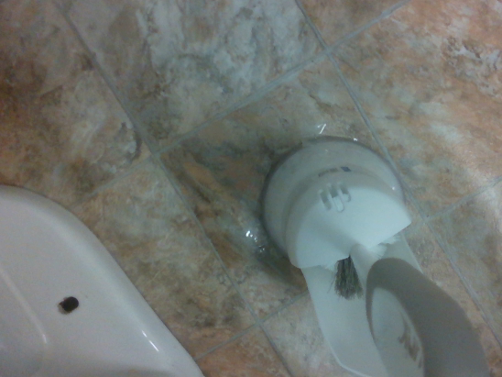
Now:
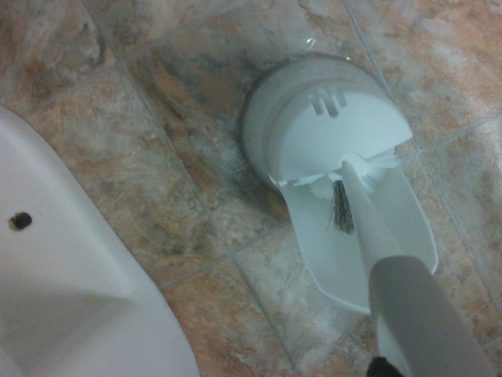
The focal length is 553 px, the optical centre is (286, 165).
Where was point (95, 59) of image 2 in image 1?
[132, 153]
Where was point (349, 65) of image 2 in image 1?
[356, 146]
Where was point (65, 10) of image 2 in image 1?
[104, 113]
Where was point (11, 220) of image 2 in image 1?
[60, 304]
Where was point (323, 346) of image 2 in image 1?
out of view
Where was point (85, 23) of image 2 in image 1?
[123, 122]
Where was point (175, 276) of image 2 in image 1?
[208, 346]
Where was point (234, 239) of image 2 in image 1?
[260, 310]
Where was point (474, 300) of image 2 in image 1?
[489, 356]
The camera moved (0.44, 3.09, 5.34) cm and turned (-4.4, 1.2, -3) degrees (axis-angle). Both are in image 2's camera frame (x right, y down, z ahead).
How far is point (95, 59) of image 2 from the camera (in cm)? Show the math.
In image 1: (132, 153)
Lens distortion: small
Corrected for the turn = (132, 153) rotated by (4.4, -1.2, 3) degrees = (121, 102)
Parallax in y = 102 - 59 = 43 px
Pixels from centre = 102 - 165 = -63 px
Depth = (focal length * move down - pixels from centre * move ahead) / parallax = (553 * 3.09 - (-63) * 5.34) / 43 = (1708.77 - (-336.42)) / 43 = 2045.19 / 43 = 47.6 cm
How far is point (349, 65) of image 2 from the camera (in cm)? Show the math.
In image 1: (356, 146)
Lens distortion: small
Corrected for the turn = (356, 146) rotated by (4.4, -1.2, 3) degrees = (347, 107)
Parallax in y = 107 - 65 = 42 px
Pixels from centre = 107 - 165 = -58 px
Depth = (focal length * move down - pixels from centre * move ahead) / parallax = (553 * 3.09 - (-58) * 5.34) / 42 = (1708.77 - (-309.72)) / 42 = 2018.49 / 42 = 48.1 cm
